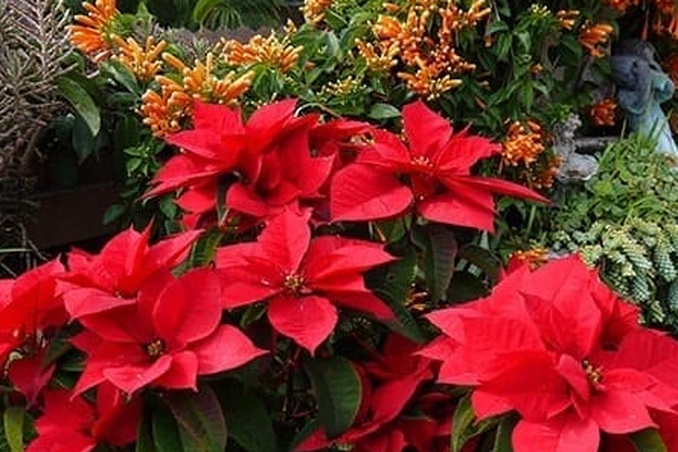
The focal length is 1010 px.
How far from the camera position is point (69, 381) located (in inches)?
50.6

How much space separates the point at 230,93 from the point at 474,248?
28.3 inches

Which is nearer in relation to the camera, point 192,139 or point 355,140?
point 192,139

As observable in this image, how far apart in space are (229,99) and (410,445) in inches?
37.5

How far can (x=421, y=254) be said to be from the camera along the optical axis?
1.46 m

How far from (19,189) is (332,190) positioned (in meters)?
0.83

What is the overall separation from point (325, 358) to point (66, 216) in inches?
41.3

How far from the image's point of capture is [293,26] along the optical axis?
8.63 feet

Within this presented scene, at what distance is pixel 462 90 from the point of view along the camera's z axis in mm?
2388

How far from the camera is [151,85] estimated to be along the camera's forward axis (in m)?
2.17

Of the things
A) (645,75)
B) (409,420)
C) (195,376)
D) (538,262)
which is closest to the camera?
(195,376)

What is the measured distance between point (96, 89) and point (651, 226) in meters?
1.30

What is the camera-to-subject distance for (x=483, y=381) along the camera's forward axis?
3.71ft

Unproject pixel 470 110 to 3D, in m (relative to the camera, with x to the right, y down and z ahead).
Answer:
(0.31, -0.28, 2.42)

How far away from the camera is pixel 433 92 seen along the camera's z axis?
2.32 metres

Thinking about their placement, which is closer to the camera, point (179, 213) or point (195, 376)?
point (195, 376)

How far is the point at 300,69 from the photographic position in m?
2.41

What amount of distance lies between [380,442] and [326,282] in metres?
0.24

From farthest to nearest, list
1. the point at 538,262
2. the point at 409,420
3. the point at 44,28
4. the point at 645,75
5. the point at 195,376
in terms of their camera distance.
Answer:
the point at 645,75 → the point at 538,262 → the point at 44,28 → the point at 409,420 → the point at 195,376

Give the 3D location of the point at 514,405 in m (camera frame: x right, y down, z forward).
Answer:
(0.19, 0.20, 1.11)

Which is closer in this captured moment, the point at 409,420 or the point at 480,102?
the point at 409,420

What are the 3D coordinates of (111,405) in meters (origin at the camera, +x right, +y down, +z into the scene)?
(-0.26, 0.21, 1.20)

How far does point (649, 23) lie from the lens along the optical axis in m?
2.83
